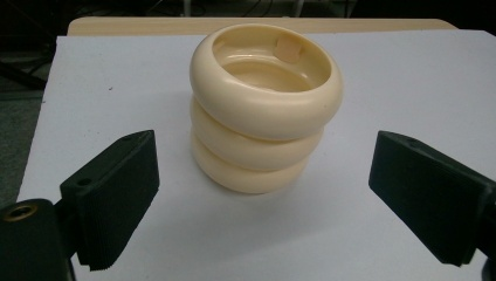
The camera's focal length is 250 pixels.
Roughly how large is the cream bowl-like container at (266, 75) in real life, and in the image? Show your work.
Actual span ≈ 12.7 cm
Edges: (266, 25), (266, 191)
Span in pixels = 191 - 25 = 166 px
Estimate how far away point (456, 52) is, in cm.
43.7
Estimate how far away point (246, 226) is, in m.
0.19
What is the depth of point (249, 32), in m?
0.19
